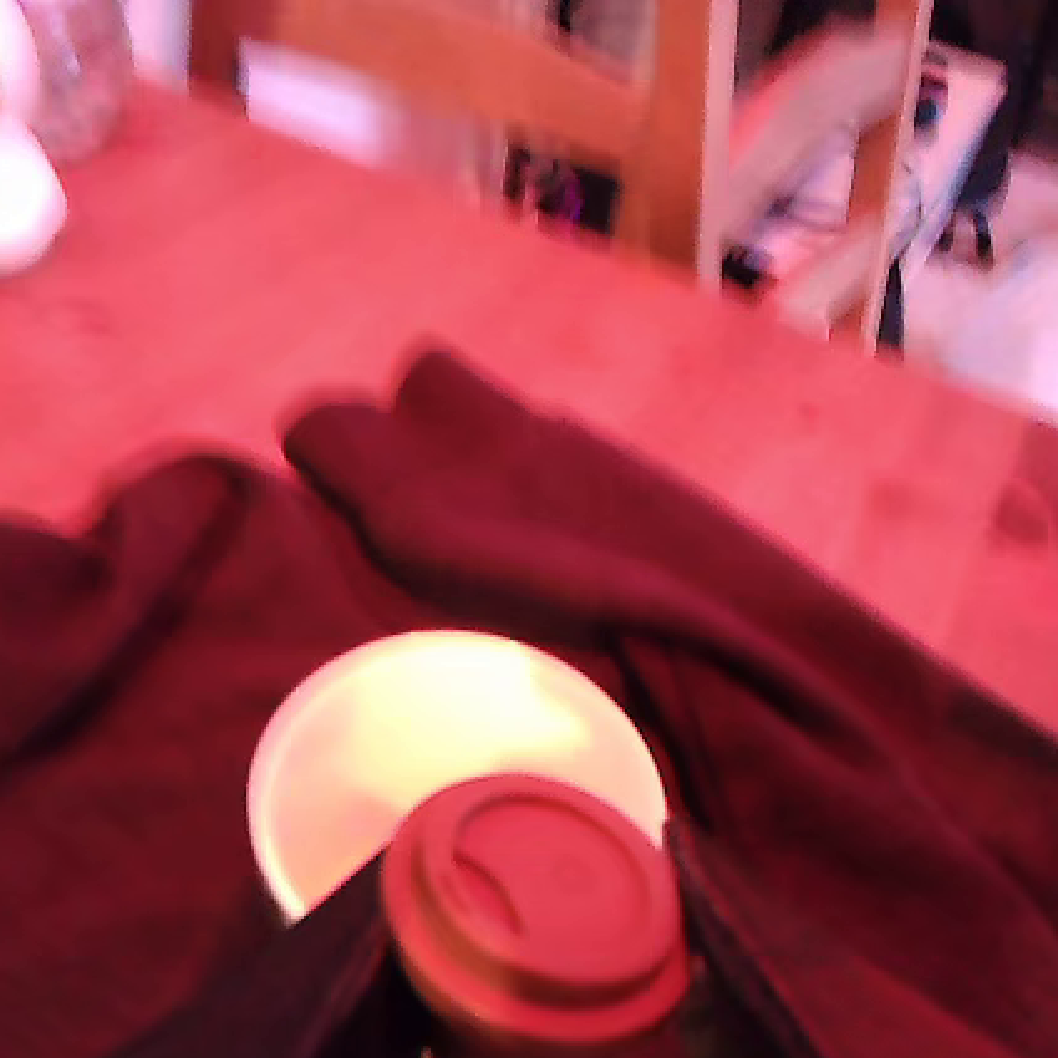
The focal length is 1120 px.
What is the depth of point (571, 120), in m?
0.666
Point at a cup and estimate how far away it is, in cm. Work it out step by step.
Pixel: (531, 907)
Edge pixels: (416, 990), (681, 920)
Apparent size = sqrt((681 - 416)^2 + (990 - 920)^2) = 274 px
True size ≈ 2.4 cm
Distance from the camera = focal length * true size / apparent size = 1120 * 2.4 / 274 = 9.8 cm
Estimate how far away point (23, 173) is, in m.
0.464
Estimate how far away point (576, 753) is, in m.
0.249
